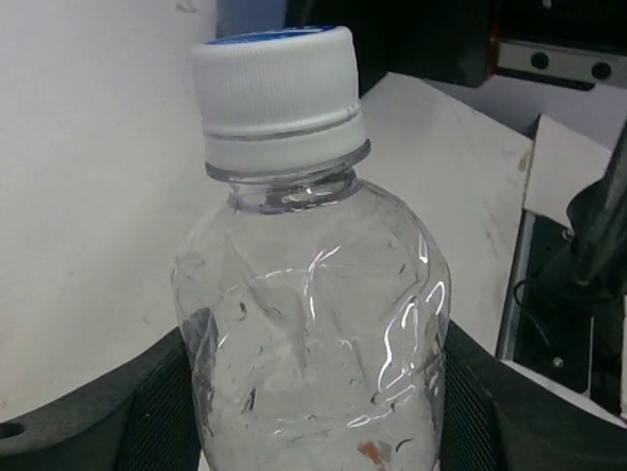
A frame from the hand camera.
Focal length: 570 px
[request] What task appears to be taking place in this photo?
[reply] Gripping a plastic bottle
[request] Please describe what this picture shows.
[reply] A clear plastic bottle with a white ribbed cap is held between dark gripper fingers, with a pale surface and dark equipment in the background.
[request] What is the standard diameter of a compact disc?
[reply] 12 centimetres
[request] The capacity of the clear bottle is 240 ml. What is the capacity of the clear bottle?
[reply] The capacity of the clear bottle is 240 ml.
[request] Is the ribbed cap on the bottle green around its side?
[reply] No, its side is white.
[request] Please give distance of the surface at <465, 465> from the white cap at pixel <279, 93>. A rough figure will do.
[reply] ~7 cm.
